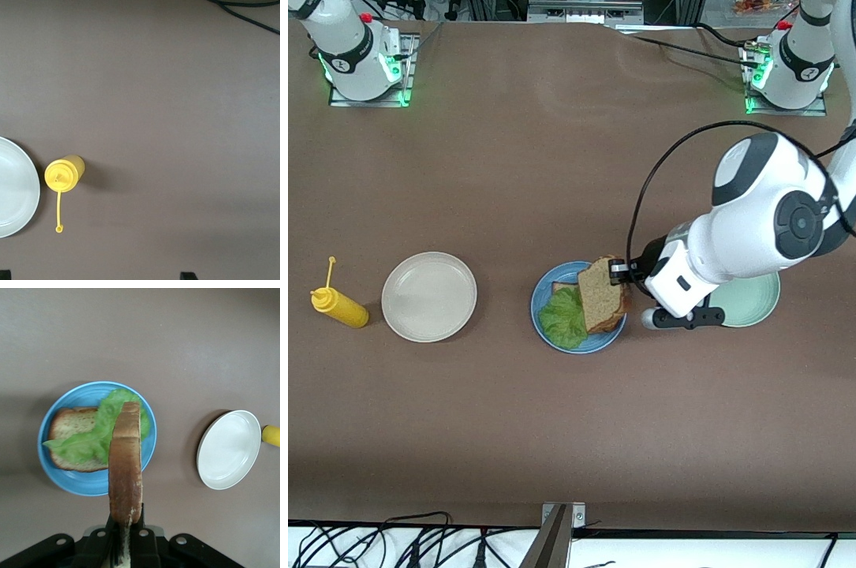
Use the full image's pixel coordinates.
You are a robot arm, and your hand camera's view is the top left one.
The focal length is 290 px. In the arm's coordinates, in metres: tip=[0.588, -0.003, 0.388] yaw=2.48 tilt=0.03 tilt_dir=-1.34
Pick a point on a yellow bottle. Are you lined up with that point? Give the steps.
Yellow bottle: pixel (64, 174)
Going straight down, the gripper lands at: (114, 185)
Offset right in the image ≈ -0.065 m
Offset up in the image ≈ 0.037 m
Image right, in the arm's axes = (cos(yaw), sin(yaw)) = (cos(2.48), sin(2.48)) = (-0.789, 0.614)
Image up, in the arm's axes = (-sin(yaw), cos(yaw)) = (-0.614, -0.789)
Move = offset right × image right + offset up × image up = -0.065 × (-0.789, 0.614) + 0.037 × (-0.614, -0.789) = (0.029, -0.069) m
Goal = tip + move = (0.588, -0.003) + (0.029, -0.069) = (0.617, -0.072) m
Length of the move = √(0.029² + (-0.069)²) = 0.075 m
Lined up (within 0.02 m)? 0.075 ≥ 0.02, so no
